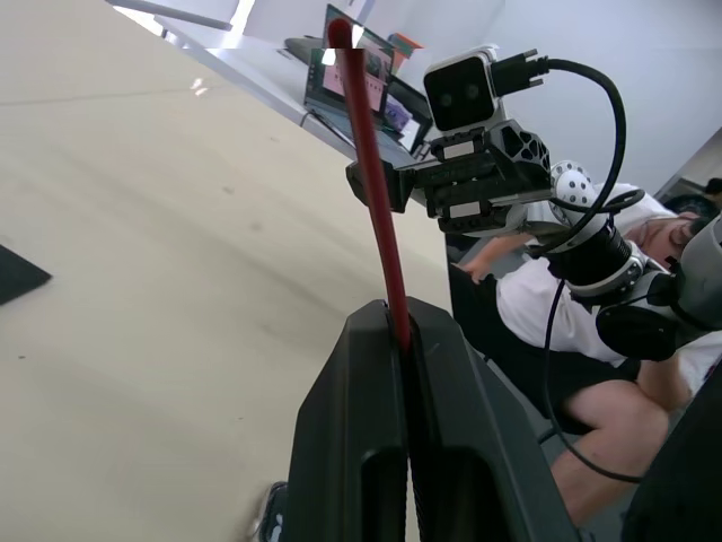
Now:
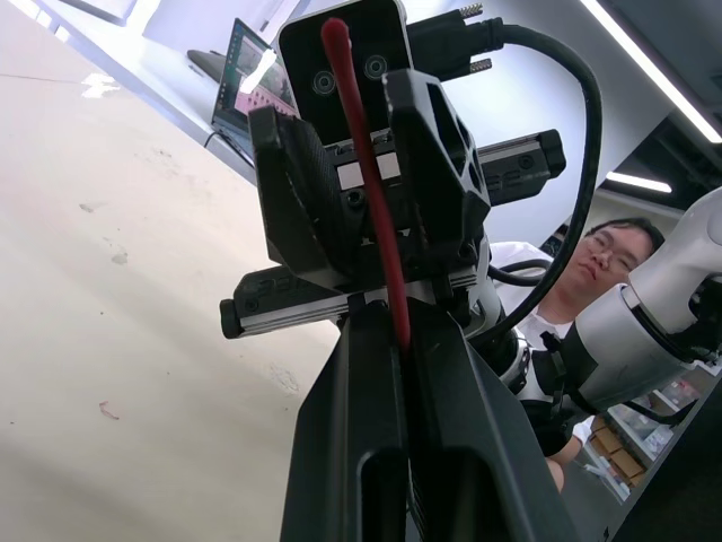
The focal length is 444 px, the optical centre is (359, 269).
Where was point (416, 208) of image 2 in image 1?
moved
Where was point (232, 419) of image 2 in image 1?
hidden
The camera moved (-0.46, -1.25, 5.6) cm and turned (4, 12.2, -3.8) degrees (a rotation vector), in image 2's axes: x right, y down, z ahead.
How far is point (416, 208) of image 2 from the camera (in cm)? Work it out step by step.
In image 1: it moved, so can't triangulate
Estimated depth ≈ 8.1 cm
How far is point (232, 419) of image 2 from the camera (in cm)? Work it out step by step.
In image 1: hidden, so can't triangulate
Estimated depth ≈ 23.3 cm
